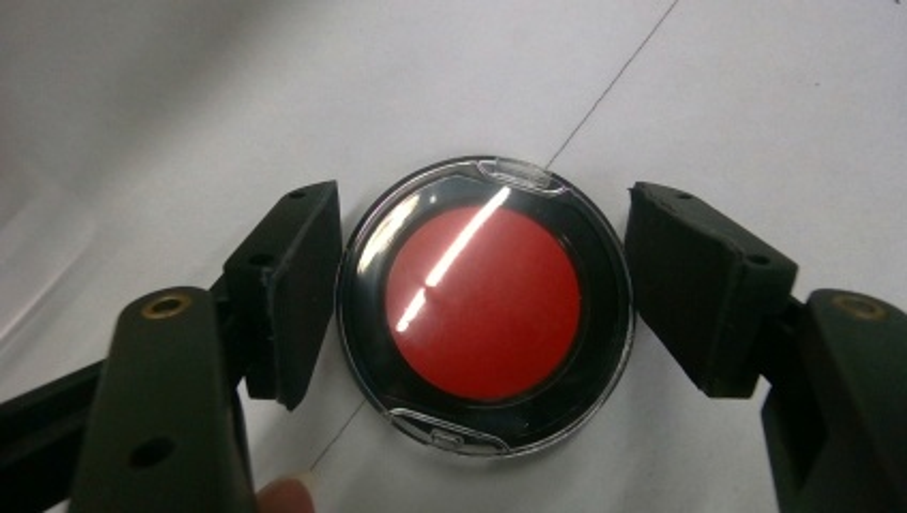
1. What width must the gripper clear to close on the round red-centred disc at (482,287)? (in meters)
0.040m
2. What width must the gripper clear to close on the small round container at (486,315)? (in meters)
0.058m
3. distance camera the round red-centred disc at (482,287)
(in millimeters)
97mm
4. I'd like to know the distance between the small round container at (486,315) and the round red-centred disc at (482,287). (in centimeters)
0.6cm
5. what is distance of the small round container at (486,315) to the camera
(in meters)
0.096m
